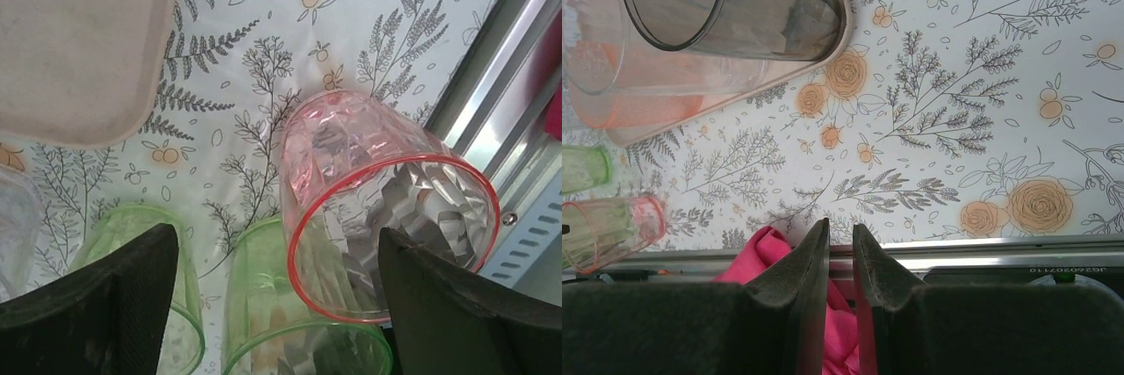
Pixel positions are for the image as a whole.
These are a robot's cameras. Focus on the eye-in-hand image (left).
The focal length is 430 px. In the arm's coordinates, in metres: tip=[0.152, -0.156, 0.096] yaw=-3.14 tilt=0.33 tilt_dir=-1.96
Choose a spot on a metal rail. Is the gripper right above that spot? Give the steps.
Metal rail: pixel (496, 126)
Spot straight below the gripper: (255, 124)
Gap right in the image ≈ 0.141 m
Gap up in the image ≈ -0.011 m
Image right, in the arm's axes = (cos(yaw), sin(yaw)) = (cos(-3.14), sin(-3.14)) = (-1.000, -0.002)
Image up, in the arm's axes = (-sin(yaw), cos(yaw)) = (0.002, -1.000)
Move = gap right · image right + gap up · image up = 0.141 · (-1.000, -0.002) + (-0.011) · (0.002, -1.000) = (-0.141, 0.011) m
Goal = tip + move = (0.152, -0.156) + (-0.141, 0.011) = (0.011, -0.145) m
Length of the move = √((-0.141)² + 0.011²) = 0.141 m
Lined up (within 0.02 m)? 0.141 ≥ 0.02, so no
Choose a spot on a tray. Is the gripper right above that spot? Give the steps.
Tray: pixel (38, 17)
Spot straight below the gripper: (255, 124)
Gap right in the image ≈ -0.092 m
Gap up in the image ≈ 0.059 m
Image right, in the arm's axes = (cos(yaw), sin(yaw)) = (cos(-3.14), sin(-3.14)) = (-1.000, -0.002)
Image up, in the arm's axes = (-sin(yaw), cos(yaw)) = (0.002, -1.000)
Move = gap right · image right + gap up · image up = -0.092 · (-1.000, -0.002) + 0.059 · (0.002, -1.000) = (0.092, -0.059) m
Goal = tip + move = (0.152, -0.156) + (0.092, -0.059) = (0.244, -0.215) m
Length of the move = √(0.092² + (-0.059)²) = 0.109 m
Lined up (within 0.02 m)? 0.109 ≥ 0.02, so no
